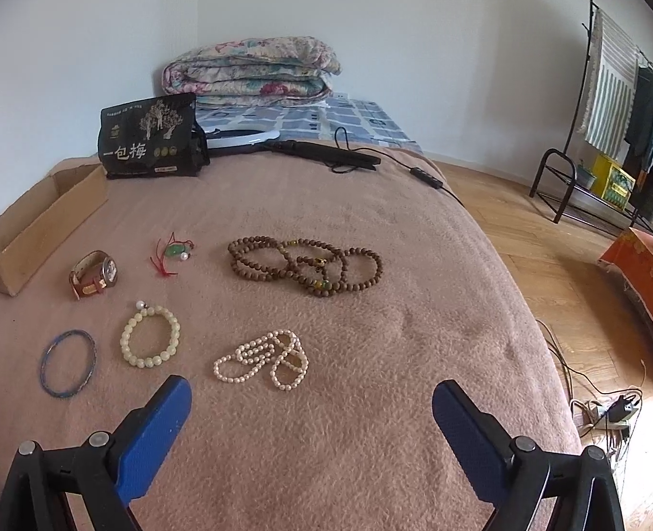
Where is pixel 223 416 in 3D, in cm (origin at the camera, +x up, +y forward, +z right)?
(-10.1, 17.3, -6.9)

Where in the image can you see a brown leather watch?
[94, 274]

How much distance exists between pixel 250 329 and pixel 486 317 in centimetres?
22.6

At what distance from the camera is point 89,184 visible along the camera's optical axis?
0.338m

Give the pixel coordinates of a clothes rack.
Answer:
[615, 116]

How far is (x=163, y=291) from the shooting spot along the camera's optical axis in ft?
0.831

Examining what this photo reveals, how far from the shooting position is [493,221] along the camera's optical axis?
3.920ft

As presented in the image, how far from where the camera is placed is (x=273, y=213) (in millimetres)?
372

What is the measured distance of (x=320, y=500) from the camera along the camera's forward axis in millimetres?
135

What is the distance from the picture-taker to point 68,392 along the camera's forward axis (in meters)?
0.155

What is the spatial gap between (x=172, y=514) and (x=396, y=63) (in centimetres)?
186.1

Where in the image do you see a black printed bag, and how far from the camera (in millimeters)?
(148, 138), 438 millimeters

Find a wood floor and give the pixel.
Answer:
[548, 227]

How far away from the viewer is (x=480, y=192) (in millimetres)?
1453

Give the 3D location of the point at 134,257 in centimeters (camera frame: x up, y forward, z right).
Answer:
(1.4, 28.8, -21.9)

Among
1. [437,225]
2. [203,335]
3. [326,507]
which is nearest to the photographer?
[326,507]

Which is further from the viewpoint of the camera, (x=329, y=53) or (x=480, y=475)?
(x=329, y=53)

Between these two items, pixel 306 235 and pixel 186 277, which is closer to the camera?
pixel 186 277

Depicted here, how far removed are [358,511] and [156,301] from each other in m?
0.240

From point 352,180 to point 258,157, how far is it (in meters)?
0.197

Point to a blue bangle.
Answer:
(68,363)

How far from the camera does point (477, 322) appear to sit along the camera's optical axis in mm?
260

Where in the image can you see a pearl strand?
[264, 360]
